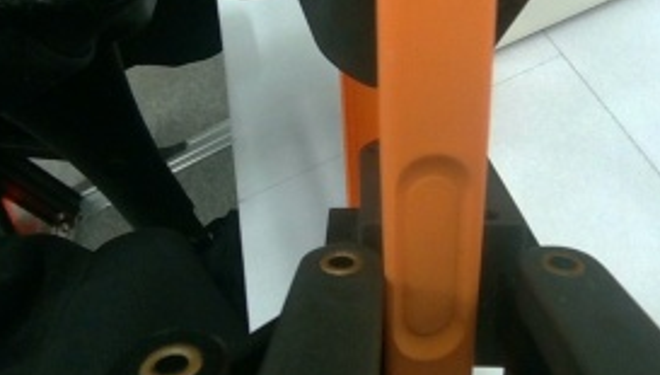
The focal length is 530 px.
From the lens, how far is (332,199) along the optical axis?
0.283 m

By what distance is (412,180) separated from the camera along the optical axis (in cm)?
6.7

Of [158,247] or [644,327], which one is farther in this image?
[158,247]

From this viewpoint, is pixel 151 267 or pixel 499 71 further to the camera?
pixel 151 267

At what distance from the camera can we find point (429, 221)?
6.9cm

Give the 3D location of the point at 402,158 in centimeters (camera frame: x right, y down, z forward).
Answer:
(0.9, -0.4, 6.5)

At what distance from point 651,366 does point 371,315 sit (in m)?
0.031

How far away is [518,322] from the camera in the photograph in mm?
74

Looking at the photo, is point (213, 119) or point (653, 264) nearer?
point (653, 264)

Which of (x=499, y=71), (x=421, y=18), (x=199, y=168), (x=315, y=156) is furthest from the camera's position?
(x=199, y=168)

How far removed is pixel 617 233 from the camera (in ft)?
0.688

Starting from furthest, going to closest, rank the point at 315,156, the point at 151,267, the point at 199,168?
1. the point at 199,168
2. the point at 151,267
3. the point at 315,156

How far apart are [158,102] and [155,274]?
139.5cm

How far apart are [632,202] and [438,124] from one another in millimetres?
189

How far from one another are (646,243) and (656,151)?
4.5cm

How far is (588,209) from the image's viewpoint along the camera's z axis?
22.0 cm

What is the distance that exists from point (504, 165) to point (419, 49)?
0.670 feet

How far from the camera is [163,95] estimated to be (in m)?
1.630

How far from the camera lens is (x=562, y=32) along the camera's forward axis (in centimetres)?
27.7

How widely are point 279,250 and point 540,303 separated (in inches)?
8.73

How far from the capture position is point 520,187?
23.9 cm

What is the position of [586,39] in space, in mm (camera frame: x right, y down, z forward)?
(138, -79, 268)

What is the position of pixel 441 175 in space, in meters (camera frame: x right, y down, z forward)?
(0.014, -0.002, 0.066)
